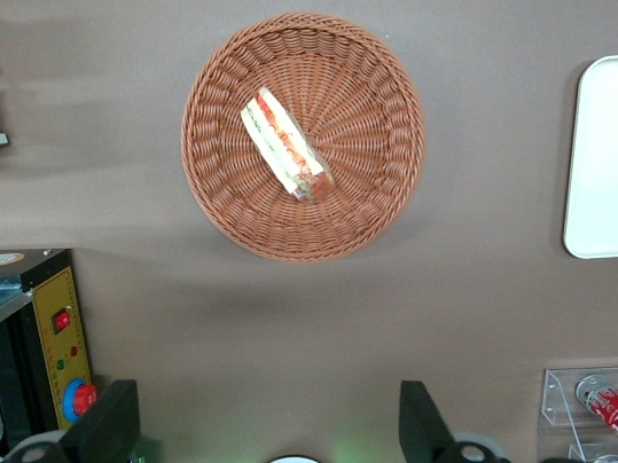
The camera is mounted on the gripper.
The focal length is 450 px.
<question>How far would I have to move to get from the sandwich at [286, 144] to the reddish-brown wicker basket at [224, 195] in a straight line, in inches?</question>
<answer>Roughly 5 inches.</answer>
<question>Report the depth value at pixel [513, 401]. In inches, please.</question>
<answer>Roughly 27 inches.</answer>
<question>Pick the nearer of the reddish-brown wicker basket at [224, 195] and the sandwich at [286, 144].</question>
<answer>The sandwich.</answer>
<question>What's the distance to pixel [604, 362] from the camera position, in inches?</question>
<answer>Roughly 26 inches.</answer>
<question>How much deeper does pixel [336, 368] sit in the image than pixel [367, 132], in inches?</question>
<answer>Roughly 4 inches.</answer>
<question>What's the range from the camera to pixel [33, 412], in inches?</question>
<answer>Roughly 21 inches.</answer>
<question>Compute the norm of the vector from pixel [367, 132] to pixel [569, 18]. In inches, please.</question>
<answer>Roughly 11 inches.</answer>
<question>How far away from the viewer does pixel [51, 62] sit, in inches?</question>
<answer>Roughly 22 inches.</answer>
